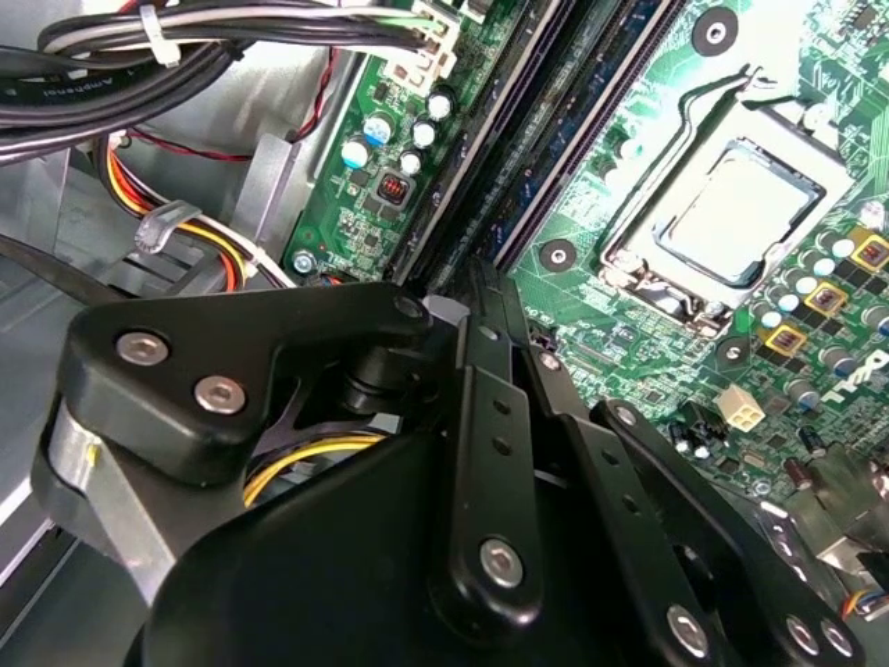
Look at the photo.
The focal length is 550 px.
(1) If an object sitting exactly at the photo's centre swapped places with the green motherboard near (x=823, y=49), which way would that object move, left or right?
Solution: Right.
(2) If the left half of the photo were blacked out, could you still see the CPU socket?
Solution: Yes.
